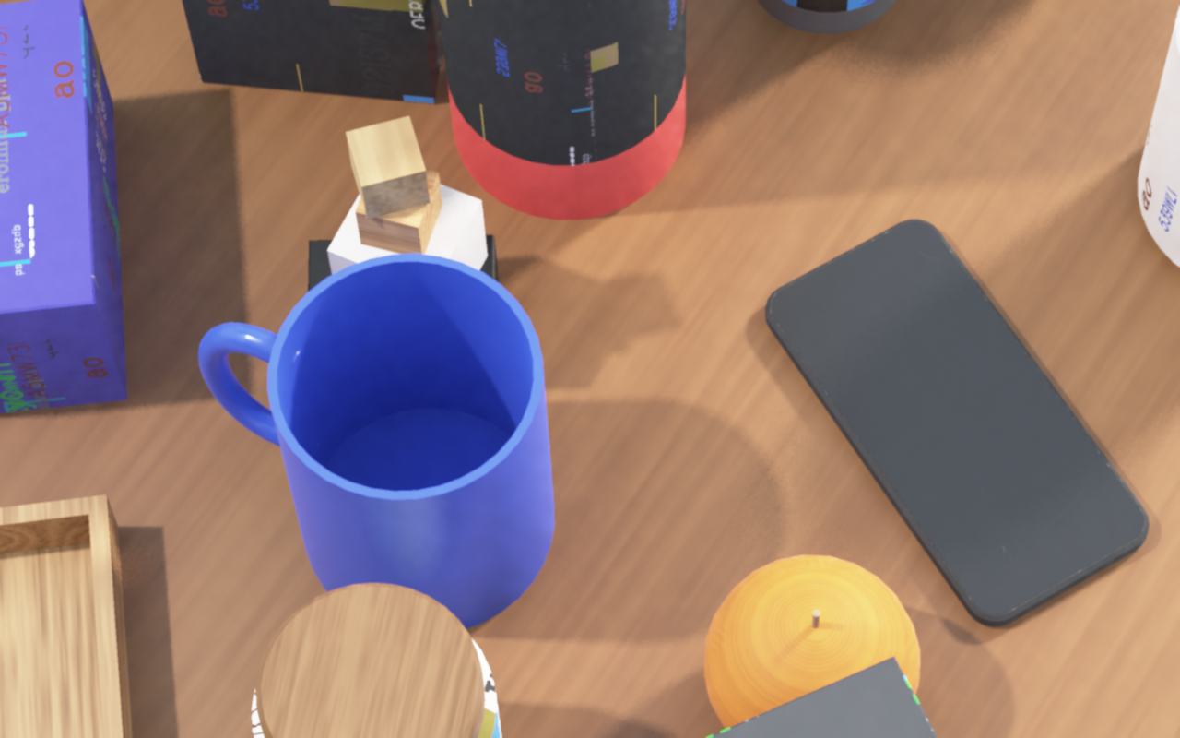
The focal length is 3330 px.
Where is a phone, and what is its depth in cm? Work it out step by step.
Location: (956, 422)
Opposite edges: (841, 254), (1073, 585)
Size in pixels = √((1073 - 841)² + (585 - 254)²) = 404 px
Real size ≈ 15.2 cm
Depth = focal length · real size / size in pixels = 3330 · 15.2 / 404 = 125.3 cm
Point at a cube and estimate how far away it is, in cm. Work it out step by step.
Location: (388, 167)
Opposite edges: (377, 123), (399, 210)
Size in pixels = √((399 - 377)² + (210 - 123)²) = 90 px
Real size ≈ 3.0 cm
Depth = focal length · real size / size in pixels = 3330 · 3.0 / 90 = 111.0 cm
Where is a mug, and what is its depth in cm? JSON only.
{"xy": [407, 419], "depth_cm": 119.5}
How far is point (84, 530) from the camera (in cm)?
116.7
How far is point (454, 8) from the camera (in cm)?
114.1
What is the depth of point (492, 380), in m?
1.159
